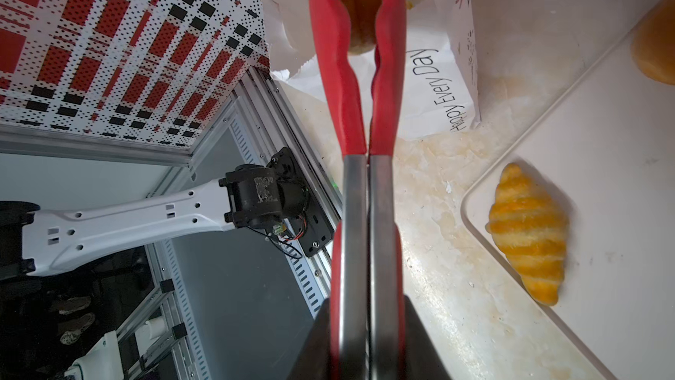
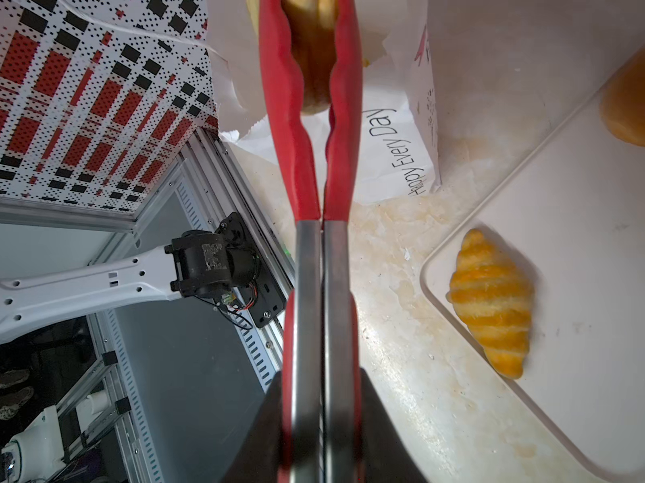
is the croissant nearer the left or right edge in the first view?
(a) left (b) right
b
